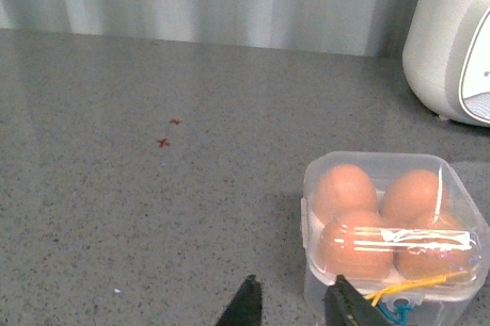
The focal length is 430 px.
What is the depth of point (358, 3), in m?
0.65
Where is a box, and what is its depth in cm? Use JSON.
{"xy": [413, 242], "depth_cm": 22.3}
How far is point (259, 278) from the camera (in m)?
0.27
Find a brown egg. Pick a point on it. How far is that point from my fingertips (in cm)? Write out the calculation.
Where the fingertips would meet: pixel (289, 291), depth ≈ 10.2 cm
Brown egg: pixel (353, 250), depth ≈ 22.4 cm
Forward = object depth − fingertip depth = 22.4 − 10.2 = 12.2 cm
Right of the fingertips ≈ 4.5 cm
Down from the fingertips ≈ 0.5 cm
Straight-line distance = √(forward² + right² + down²) = √(12.2² + 4.5² + 0.5²) = 13.0 cm
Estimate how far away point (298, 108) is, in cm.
50.1
